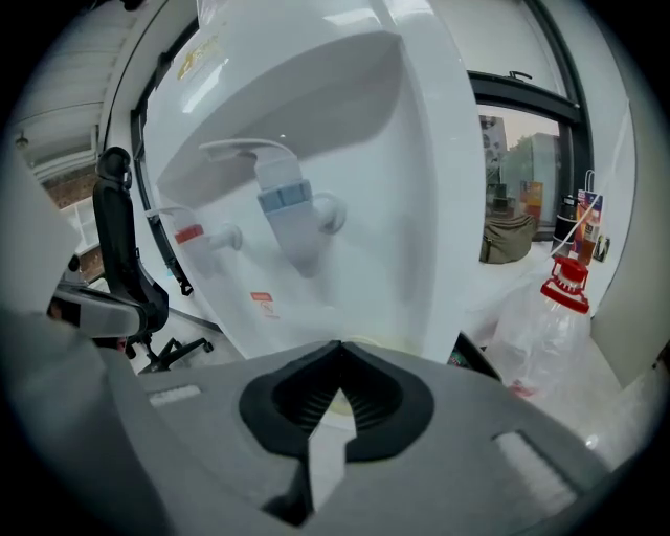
1. How far does the blue tap near (285, 199) lie from the point of view of this shot?
1) 9.2 cm
2) 6.0 cm
3) 14.0 cm
2
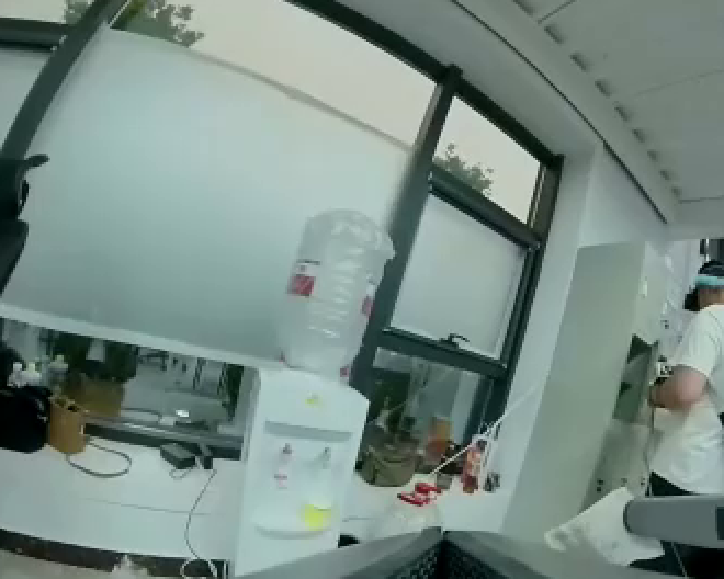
2. How far does the spot at (562, 112) lie from the point of view of this shot?
1) 61.7 cm
2) 178.2 cm
3) 104.8 cm
2
